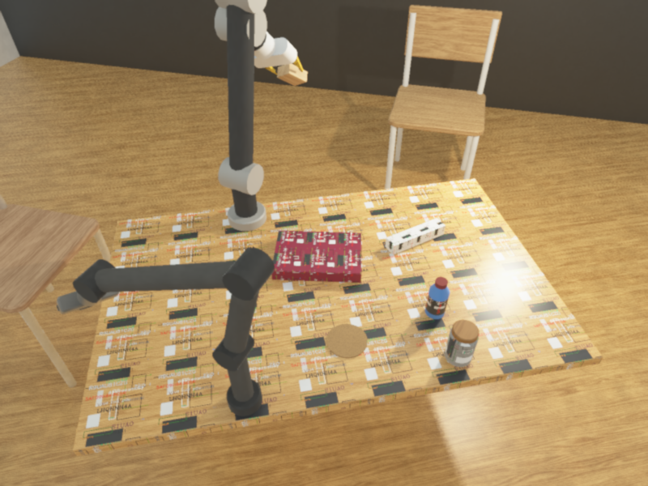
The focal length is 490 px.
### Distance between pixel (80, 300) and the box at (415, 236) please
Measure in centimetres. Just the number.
88

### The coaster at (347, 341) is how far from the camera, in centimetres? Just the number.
118

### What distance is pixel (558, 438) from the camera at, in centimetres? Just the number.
162

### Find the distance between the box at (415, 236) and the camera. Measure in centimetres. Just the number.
142

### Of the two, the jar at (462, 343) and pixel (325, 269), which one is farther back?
pixel (325, 269)

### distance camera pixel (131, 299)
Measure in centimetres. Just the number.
129

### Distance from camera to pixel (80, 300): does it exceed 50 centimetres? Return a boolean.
true

